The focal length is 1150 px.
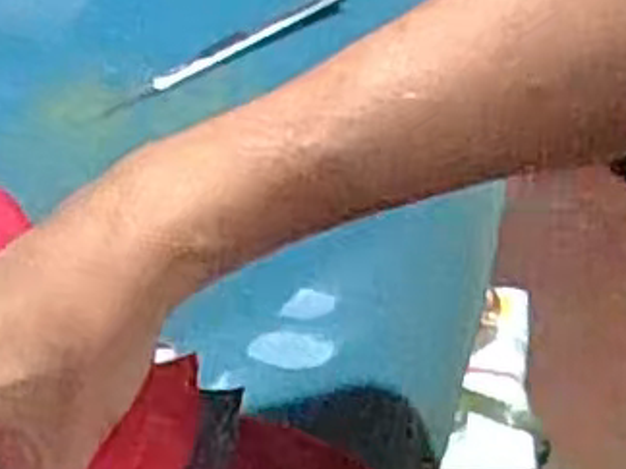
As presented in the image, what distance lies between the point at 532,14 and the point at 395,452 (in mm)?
200

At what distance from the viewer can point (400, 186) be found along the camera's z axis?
38.6 centimetres

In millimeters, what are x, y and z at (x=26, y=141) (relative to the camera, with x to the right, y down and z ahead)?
(-141, -46, 577)

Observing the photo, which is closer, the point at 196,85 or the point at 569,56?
the point at 569,56

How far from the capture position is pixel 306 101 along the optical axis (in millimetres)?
368

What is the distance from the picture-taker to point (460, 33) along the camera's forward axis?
37.2cm

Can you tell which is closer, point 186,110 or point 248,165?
point 248,165

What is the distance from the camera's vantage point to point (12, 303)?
0.35 metres

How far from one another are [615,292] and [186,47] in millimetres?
871

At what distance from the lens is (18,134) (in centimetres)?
58.4

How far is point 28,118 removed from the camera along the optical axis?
0.59 metres

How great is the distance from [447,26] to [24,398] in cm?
17.6

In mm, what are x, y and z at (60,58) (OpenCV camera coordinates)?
(-136, -95, 627)

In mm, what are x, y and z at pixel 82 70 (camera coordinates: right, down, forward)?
(-122, -87, 616)

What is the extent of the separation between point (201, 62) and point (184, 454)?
0.27 metres

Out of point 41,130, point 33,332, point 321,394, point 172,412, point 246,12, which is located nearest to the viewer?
point 33,332

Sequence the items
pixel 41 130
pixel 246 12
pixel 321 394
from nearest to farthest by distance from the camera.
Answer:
pixel 321 394, pixel 41 130, pixel 246 12

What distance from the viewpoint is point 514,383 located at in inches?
46.07

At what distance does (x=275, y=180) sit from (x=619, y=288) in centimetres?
107.1

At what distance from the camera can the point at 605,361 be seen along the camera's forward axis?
1.33m

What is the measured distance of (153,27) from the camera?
0.64 m

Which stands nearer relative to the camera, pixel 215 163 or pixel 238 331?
pixel 215 163
